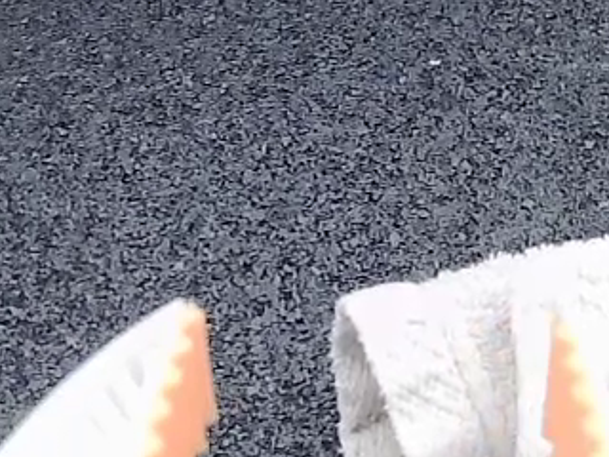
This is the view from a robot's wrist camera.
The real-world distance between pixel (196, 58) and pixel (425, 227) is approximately 0.069m.
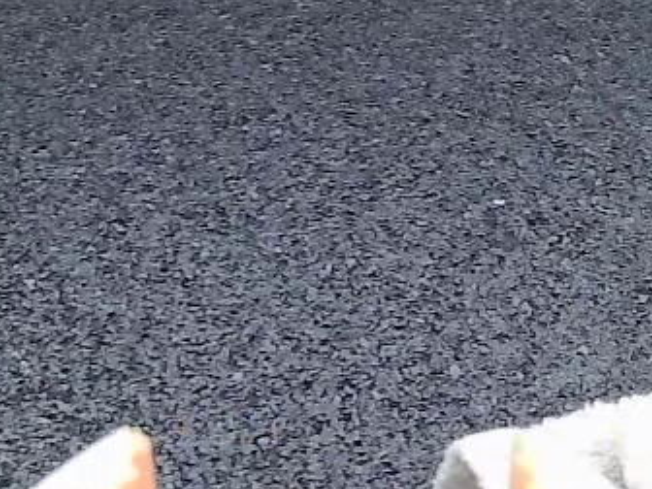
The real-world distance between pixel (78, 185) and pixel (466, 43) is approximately 0.110m.
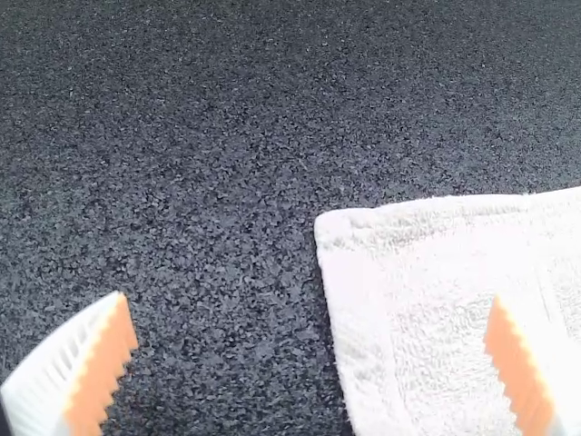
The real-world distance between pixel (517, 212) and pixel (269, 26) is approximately 0.143m.
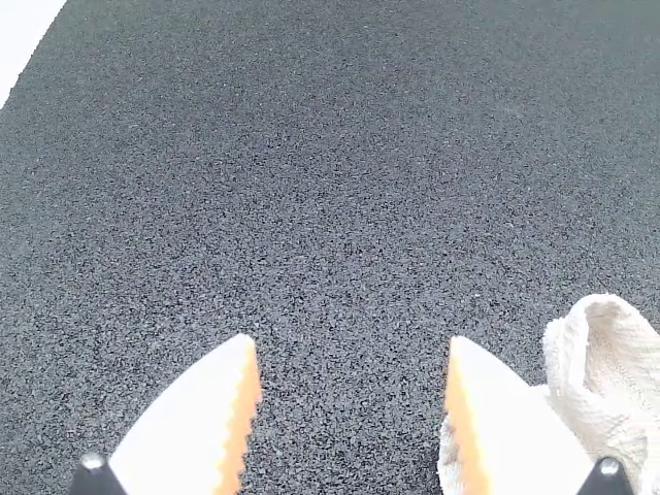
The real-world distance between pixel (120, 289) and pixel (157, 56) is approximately 0.224m.
